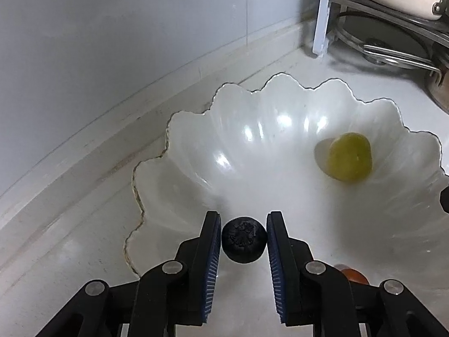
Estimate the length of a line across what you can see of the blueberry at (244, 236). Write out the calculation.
True span ≈ 2.1 cm
Endpoints: (244, 216), (244, 264)
Span in pixels = 264 − 216 = 48 px
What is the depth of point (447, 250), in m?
0.155
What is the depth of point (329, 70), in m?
0.408
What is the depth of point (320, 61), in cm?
42.5
